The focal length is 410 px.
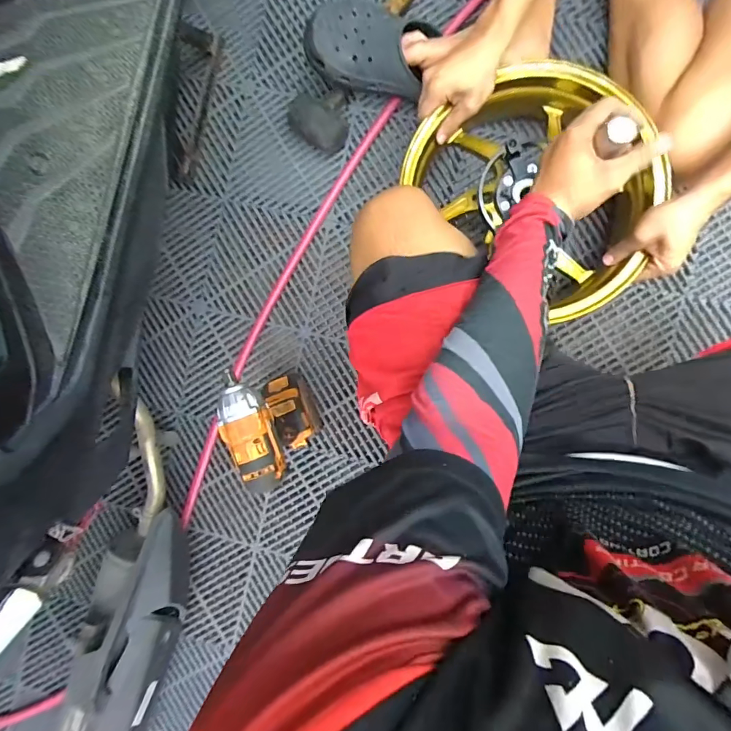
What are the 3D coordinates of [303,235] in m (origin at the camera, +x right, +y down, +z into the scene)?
(-0.106, -0.226, 0.701)

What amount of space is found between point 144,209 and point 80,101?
0.100 meters

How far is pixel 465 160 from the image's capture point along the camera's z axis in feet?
2.199

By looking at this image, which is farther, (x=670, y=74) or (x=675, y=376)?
(x=670, y=74)

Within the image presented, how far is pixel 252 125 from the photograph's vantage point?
2.322 ft

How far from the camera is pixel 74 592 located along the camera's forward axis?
785mm

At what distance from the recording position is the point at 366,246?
1.464ft

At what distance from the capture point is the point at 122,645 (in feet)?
2.026

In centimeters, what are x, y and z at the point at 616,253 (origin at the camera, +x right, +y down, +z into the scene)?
(34.3, -15.4, 55.3)

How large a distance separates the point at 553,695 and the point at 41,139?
538 mm

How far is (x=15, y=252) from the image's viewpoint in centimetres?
36.1

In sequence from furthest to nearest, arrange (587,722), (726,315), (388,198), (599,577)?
(726,315), (388,198), (599,577), (587,722)

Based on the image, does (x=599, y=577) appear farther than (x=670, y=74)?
No

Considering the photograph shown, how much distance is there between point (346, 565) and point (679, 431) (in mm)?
348

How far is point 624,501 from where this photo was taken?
1.146 ft

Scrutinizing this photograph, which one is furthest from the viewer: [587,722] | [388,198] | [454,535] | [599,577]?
[388,198]

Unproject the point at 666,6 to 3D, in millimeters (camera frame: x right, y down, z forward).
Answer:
(415, -496, 547)

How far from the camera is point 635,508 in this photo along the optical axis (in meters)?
0.340

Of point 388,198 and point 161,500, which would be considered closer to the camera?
point 388,198

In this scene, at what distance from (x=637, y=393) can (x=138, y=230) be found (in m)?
0.515

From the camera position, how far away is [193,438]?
0.770m

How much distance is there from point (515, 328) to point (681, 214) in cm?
33.6

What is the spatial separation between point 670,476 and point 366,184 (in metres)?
0.582
